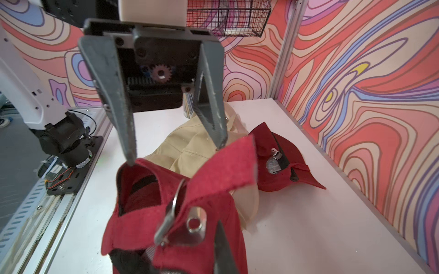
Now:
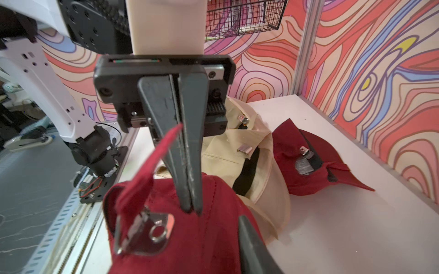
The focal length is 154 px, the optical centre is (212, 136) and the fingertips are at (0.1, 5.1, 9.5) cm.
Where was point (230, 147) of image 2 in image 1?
[209, 146]
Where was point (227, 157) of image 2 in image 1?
[206, 155]
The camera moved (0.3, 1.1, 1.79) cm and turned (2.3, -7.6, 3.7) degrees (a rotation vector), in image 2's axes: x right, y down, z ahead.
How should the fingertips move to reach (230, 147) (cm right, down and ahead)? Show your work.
Match in image 1: (209, 146)
Lens distortion: small
Corrected for the turn = (209, 146) rotated by (-2.3, 7.6, -3.7) degrees = (230, 152)
Shift in y = 152 - 147 = 5 px, too small to triangulate
Depth by eye ≈ 32.7 cm
Right of the camera ≈ 3.9 cm
Down from the camera ≈ 2.1 cm
Offset = (right, down, depth) - fingertips = (3.9, 2.1, 32.7) - (0.1, 5.1, 9.5) = (3.8, -3.0, 23.2) cm
Is that point where the fingertips would close? no
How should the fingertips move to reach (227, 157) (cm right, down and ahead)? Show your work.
Match in image 1: (206, 155)
Lens distortion: small
Corrected for the turn = (206, 155) rotated by (-2.3, 7.6, -3.7) degrees = (228, 161)
Shift in y = 161 - 157 = 4 px, too small to triangulate
Depth by eye ≈ 33.0 cm
Right of the camera ≈ 3.2 cm
Down from the camera ≈ 4.2 cm
Offset = (right, down, depth) - fingertips = (3.2, 4.2, 33.0) - (0.1, 5.1, 9.5) = (3.1, -0.9, 23.5) cm
Is that point where the fingertips would close? no
